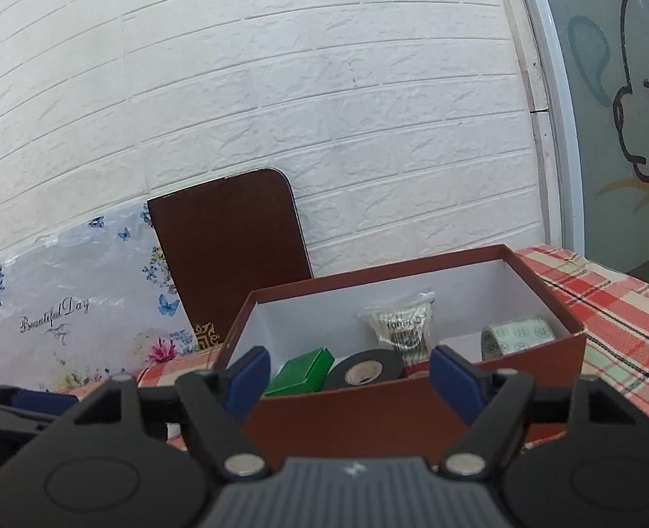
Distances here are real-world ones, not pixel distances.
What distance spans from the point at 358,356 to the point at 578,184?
1.889 feet

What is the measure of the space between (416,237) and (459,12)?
1.363ft

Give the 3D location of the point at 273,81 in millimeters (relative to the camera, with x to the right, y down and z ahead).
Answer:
(-78, -266, 499)

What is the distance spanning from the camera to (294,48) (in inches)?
19.33

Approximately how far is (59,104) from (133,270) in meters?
0.297

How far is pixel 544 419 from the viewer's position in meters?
0.077

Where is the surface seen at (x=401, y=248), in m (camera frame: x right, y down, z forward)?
(0.125, -0.025, 0.597)

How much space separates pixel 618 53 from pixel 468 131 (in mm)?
511

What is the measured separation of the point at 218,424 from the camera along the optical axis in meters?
0.070

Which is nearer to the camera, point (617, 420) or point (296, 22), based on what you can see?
point (617, 420)

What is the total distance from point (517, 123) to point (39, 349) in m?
0.937

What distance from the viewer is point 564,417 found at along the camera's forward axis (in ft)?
0.244

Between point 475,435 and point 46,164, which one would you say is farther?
point 46,164

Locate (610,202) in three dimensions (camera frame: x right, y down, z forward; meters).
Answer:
(0.631, -0.141, 0.642)

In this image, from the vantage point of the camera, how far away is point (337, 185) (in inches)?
21.78

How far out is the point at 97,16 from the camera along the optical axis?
41.0cm

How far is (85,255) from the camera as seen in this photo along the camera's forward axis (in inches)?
18.92

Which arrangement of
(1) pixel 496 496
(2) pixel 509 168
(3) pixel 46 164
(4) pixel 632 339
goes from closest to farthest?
(1) pixel 496 496 < (4) pixel 632 339 < (3) pixel 46 164 < (2) pixel 509 168

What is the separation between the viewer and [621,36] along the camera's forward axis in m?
0.552

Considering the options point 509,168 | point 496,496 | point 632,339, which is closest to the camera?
point 496,496

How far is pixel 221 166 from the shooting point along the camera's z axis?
0.515 meters

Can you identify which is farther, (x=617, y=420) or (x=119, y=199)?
(x=119, y=199)

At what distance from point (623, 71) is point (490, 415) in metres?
0.959
